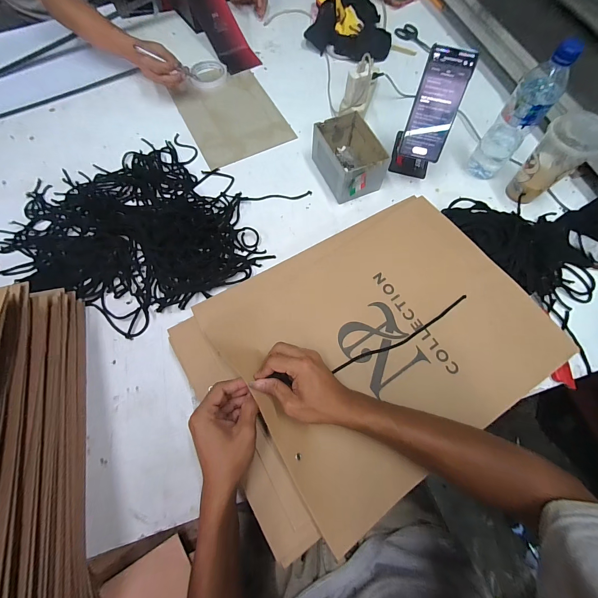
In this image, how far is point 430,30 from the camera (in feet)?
2.623

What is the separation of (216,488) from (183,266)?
0.349 metres

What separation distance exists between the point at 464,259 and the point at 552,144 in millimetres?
253

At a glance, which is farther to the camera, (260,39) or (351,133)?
(260,39)

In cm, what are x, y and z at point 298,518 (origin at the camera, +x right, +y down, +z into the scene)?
(-0.1, 27.1, 35.8)

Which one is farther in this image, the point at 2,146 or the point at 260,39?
the point at 260,39

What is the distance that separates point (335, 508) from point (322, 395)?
0.494ft

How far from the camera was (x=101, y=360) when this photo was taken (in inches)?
18.76

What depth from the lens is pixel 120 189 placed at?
0.593 m

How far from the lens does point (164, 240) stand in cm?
50.8

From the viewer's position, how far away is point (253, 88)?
70.9 centimetres

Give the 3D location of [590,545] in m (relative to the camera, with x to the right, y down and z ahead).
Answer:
(0.240, 0.203, 0.240)

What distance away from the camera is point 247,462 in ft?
1.092

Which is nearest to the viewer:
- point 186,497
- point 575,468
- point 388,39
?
point 186,497

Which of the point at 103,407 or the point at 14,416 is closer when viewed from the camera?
the point at 14,416

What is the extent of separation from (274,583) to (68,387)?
423 mm

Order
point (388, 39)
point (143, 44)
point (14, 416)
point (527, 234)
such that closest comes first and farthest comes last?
point (14, 416) → point (527, 234) → point (143, 44) → point (388, 39)

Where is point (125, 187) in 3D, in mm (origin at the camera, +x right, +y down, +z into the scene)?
(-355, -230, 596)

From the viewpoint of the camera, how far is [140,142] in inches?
25.51

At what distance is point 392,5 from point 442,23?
151mm

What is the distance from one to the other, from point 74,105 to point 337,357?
2.789ft

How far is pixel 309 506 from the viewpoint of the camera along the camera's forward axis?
0.360m

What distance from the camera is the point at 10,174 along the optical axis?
0.607 metres
